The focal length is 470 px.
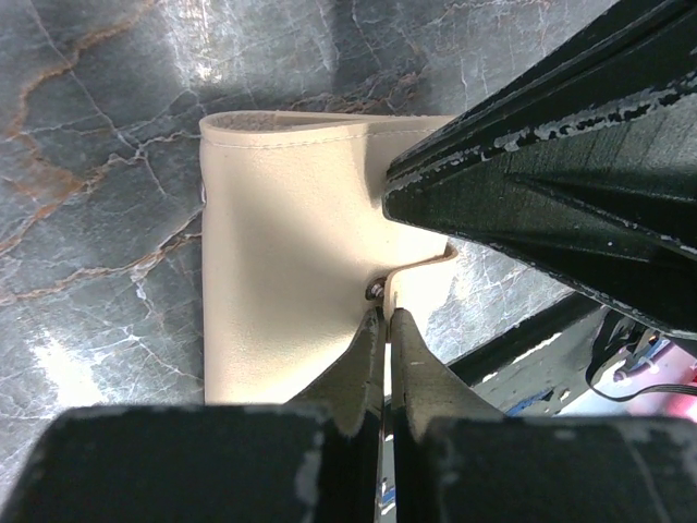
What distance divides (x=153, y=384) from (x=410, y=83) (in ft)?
0.368

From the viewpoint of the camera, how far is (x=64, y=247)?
0.108 m

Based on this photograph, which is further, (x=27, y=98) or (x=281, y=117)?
(x=281, y=117)

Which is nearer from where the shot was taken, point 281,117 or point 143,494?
point 143,494

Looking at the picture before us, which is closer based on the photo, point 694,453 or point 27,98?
point 694,453

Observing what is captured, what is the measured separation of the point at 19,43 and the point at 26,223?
35 millimetres

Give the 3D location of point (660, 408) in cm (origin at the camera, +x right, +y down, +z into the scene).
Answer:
(39.9, 18.8, 56.2)

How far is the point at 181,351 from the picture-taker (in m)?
0.140

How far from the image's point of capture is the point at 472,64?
0.135 m

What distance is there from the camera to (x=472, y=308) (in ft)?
0.696

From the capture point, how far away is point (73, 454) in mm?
34

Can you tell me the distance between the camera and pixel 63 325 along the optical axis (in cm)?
11.8

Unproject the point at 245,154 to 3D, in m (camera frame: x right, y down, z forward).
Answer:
(-0.022, -0.023, 0.105)

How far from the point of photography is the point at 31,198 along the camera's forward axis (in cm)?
10.0

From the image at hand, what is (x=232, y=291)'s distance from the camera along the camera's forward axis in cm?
12.4

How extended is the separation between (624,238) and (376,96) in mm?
71
